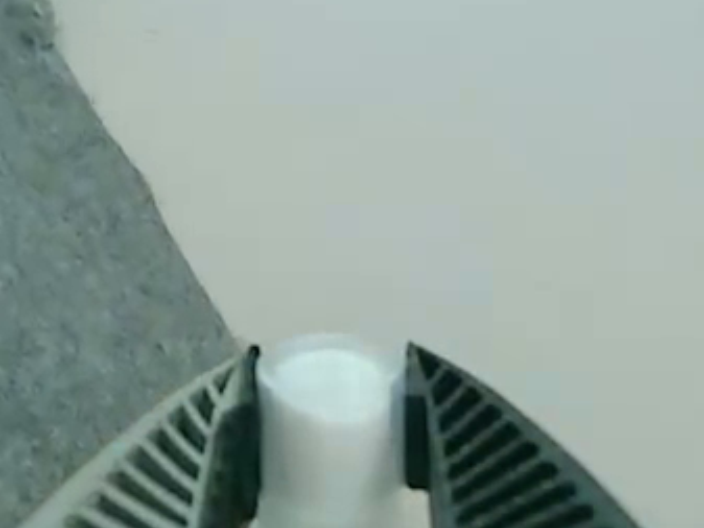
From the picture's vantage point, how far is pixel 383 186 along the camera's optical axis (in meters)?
0.476

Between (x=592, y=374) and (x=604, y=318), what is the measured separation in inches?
1.20

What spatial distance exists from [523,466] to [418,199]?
1.226 ft

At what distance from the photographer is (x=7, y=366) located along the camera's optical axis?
344mm

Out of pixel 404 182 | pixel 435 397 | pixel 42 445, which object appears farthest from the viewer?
pixel 404 182

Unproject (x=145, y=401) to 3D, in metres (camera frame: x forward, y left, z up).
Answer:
(0.401, 0.087, -0.058)

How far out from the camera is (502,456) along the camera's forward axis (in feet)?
0.344

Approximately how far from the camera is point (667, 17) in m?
0.437

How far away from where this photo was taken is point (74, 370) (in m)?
0.372

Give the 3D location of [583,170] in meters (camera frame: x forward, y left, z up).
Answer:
(0.449, -0.111, 0.045)

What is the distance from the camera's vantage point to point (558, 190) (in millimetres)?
453

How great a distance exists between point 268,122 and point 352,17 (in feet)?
0.224

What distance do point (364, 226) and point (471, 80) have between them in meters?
0.091

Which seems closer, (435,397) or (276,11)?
(435,397)

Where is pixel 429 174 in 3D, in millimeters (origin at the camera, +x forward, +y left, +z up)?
(467, -38, 45)

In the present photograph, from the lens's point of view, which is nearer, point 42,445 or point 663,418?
point 42,445

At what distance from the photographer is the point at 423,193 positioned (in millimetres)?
470

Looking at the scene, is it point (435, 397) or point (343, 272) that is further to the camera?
point (343, 272)

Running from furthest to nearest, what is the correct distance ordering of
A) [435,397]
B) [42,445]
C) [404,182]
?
[404,182]
[42,445]
[435,397]

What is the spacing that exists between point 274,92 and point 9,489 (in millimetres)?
241

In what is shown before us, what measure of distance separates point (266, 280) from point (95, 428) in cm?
15.7

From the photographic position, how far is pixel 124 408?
15.30 inches

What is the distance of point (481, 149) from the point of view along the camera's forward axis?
0.457 metres
